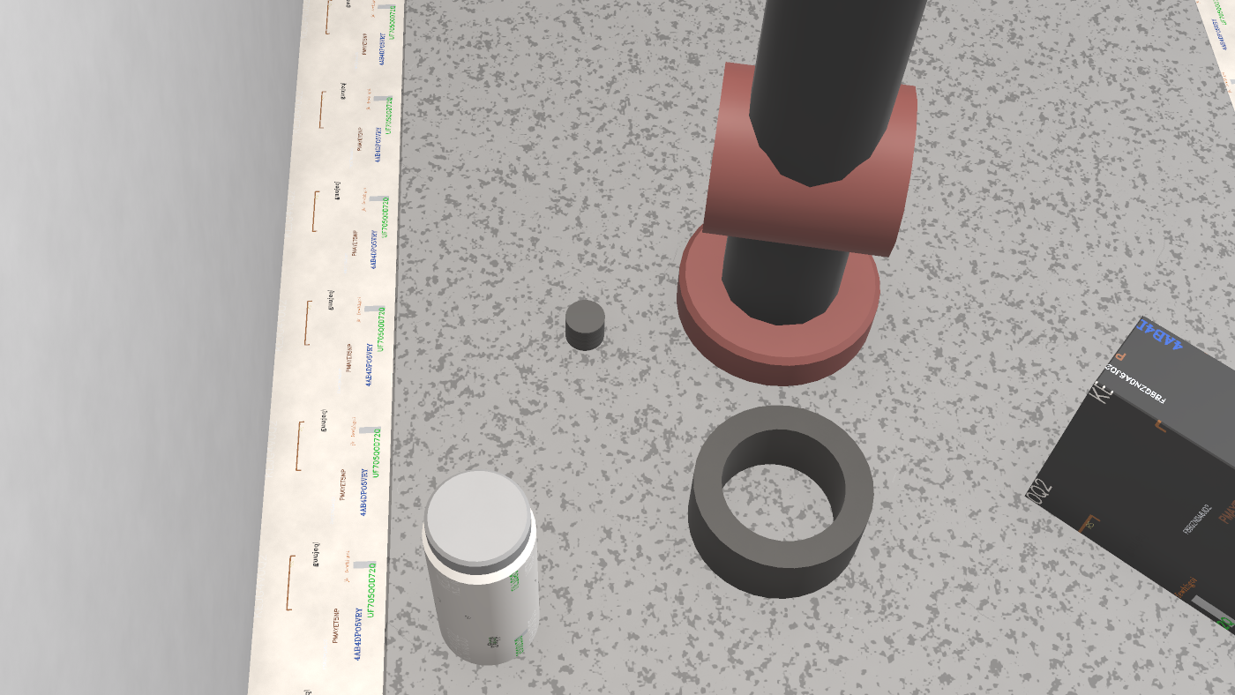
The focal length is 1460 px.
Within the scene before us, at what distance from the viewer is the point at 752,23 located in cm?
115.9

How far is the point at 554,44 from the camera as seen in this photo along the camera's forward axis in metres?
1.14

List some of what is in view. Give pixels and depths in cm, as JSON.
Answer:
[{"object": "jar", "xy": [482, 565], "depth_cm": 75.0}]

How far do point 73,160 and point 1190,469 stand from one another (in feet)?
2.88

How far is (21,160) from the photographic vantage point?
1067 millimetres

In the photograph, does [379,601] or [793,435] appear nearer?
[793,435]

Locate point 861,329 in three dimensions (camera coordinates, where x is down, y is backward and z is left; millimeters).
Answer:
(-12, -971, -162)

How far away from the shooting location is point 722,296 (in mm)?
979

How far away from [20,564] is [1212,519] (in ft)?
2.61

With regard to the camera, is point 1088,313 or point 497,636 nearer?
point 497,636

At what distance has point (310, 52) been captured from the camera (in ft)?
7.80

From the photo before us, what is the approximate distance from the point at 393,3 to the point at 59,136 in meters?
1.35

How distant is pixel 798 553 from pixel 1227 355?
362mm

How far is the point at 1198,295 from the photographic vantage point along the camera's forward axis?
1034 mm

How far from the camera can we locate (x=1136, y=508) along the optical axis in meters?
0.88

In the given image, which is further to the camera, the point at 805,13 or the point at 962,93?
the point at 962,93

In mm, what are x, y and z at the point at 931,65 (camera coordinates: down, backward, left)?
(-220, -1141, -245)

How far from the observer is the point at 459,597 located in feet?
2.57
